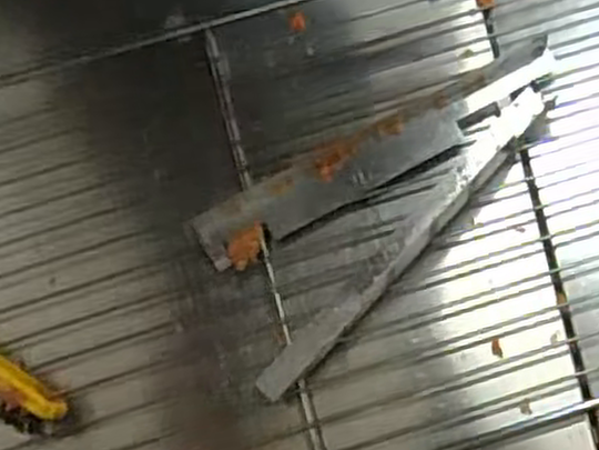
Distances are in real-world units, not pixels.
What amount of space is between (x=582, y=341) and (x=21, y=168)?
1.255 feet

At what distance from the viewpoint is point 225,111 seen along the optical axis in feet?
1.888

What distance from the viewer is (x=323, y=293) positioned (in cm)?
53.6

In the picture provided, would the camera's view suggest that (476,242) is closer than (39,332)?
Yes

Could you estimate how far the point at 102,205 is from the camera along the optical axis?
618 millimetres

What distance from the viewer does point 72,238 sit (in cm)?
61.1

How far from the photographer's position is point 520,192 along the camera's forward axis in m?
0.532

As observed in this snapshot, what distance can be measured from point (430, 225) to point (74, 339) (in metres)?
0.235

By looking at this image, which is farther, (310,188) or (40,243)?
(40,243)

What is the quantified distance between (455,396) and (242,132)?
212 mm

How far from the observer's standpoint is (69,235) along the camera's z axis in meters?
0.611

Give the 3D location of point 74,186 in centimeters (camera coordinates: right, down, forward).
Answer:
(-14.5, -2.6, 62.1)

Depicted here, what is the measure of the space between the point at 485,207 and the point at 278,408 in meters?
0.173

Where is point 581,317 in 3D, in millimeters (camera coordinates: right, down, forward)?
(169, 56, 503)

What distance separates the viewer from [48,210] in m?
0.615

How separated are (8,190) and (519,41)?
34.8 cm

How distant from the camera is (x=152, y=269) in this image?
602mm

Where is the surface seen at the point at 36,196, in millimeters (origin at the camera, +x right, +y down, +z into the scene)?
(-168, -19, 618)

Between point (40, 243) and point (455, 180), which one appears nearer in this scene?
point (455, 180)

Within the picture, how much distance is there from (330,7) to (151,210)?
0.592 feet

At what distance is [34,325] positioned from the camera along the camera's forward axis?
1.927 ft
